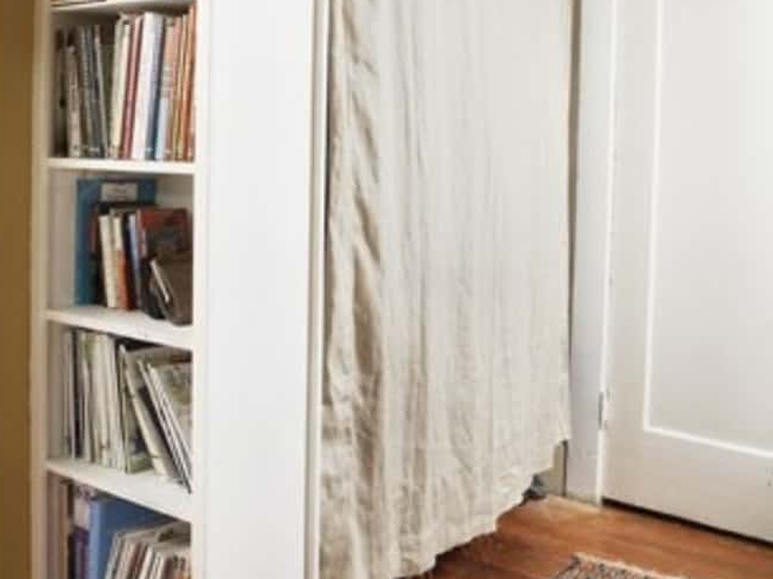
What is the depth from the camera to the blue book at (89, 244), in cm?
194.8
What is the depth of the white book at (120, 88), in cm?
181.9
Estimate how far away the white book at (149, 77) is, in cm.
175.4
